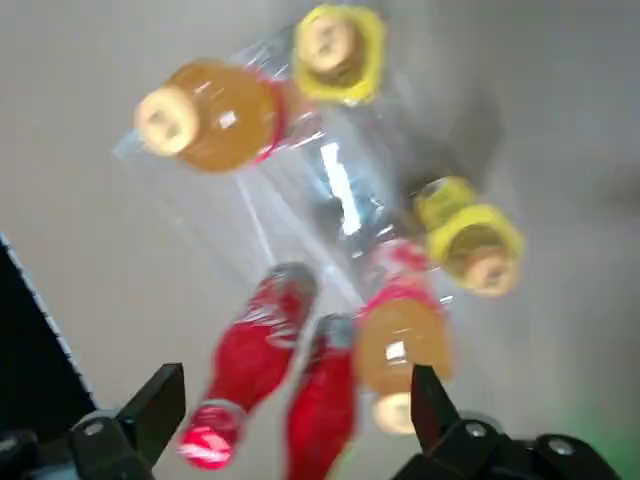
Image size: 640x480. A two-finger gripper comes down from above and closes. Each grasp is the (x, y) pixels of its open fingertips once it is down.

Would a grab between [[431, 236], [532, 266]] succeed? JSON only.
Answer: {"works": true}

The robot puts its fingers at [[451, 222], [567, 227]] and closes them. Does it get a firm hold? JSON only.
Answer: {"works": false, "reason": "slips"}

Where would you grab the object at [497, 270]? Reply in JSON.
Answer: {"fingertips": [[425, 265], [529, 239]]}

